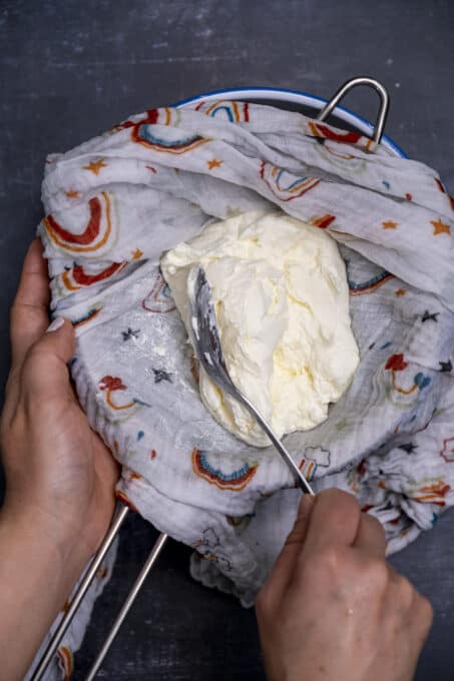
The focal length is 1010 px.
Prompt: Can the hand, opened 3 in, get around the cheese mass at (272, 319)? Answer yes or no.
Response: No

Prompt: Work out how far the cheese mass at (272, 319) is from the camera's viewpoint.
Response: Approximately 52.5 cm

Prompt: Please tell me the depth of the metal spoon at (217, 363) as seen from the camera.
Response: Approximately 52.3 cm

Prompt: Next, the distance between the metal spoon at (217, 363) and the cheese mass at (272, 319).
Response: Approximately 3.6 cm

